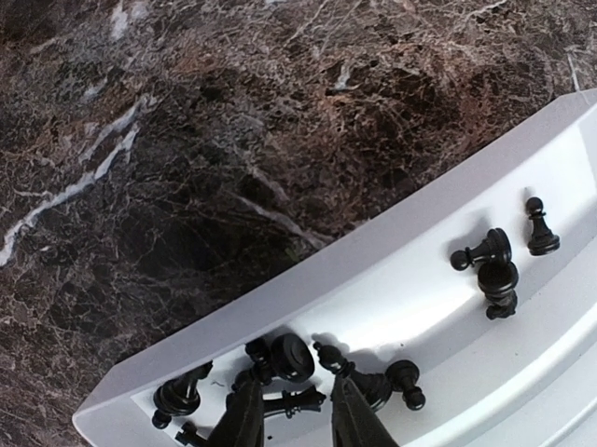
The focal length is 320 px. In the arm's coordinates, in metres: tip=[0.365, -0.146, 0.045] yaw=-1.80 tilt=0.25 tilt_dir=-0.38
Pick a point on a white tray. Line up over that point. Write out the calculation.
White tray: at (378, 302)
Spot straight below the gripper: (296, 363)
Gap right in the picture ≈ 0.033 m
Gap up in the picture ≈ 0.019 m
Picture right, in the arm's axes = (cos(yaw), sin(yaw)) = (cos(-1.80), sin(-1.80)) = (-0.227, -0.974)
Picture up, in the arm's axes = (-sin(yaw), cos(yaw)) = (0.974, -0.227)
Move = gap right × picture right + gap up × picture up = 0.033 × (-0.227, -0.974) + 0.019 × (0.974, -0.227) = (0.011, -0.036) m
Target = tip + move = (0.365, -0.146) + (0.011, -0.036) = (0.376, -0.182) m
Distance to move = √(0.011² + (-0.036)²) = 0.038 m
Lined up before the move (within 0.02 m)? 0.038 ≥ 0.02, so no
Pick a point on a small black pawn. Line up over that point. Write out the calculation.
Small black pawn: at (544, 242)
Spot straight below the gripper: (296, 363)
Gap right in the picture ≈ 0.106 m
Gap up in the picture ≈ 0.041 m
Picture right, in the arm's axes = (cos(yaw), sin(yaw)) = (cos(-1.80), sin(-1.80)) = (-0.227, -0.974)
Picture up, in the arm's axes = (-sin(yaw), cos(yaw)) = (0.974, -0.227)
Move = gap right × picture right + gap up × picture up = 0.106 × (-0.227, -0.974) + 0.041 × (0.974, -0.227) = (0.016, -0.113) m
Target = tip + move = (0.365, -0.146) + (0.016, -0.113) = (0.381, -0.259) m
Distance to move = √(0.016² + (-0.113)²) = 0.114 m
Lined up before the move (within 0.02 m)? 0.114 ≥ 0.02, so no
